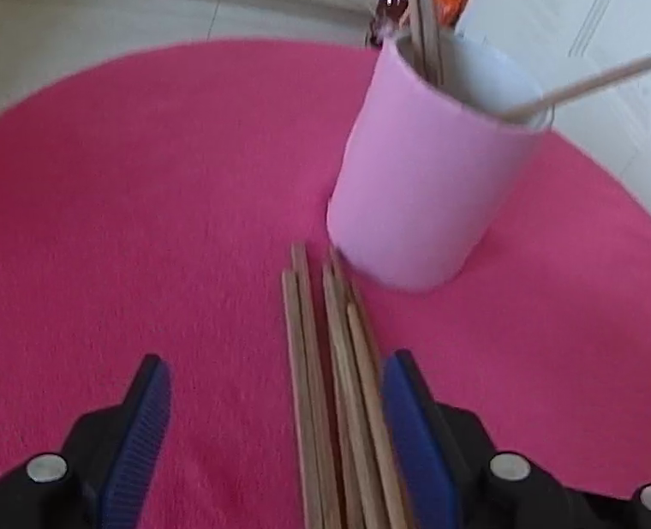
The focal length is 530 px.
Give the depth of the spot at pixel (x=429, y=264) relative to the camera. The distance between the lens and the spot at pixel (x=429, y=264) is 26 cm.
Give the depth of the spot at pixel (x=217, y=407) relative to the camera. The distance between the lens and the spot at pixel (x=217, y=407) is 21 cm.
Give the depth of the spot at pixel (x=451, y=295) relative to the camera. The distance between the lens and the spot at pixel (x=451, y=295) is 28 cm.
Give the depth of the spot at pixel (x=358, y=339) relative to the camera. The distance between the lens and the spot at pixel (x=358, y=339) is 23 cm.
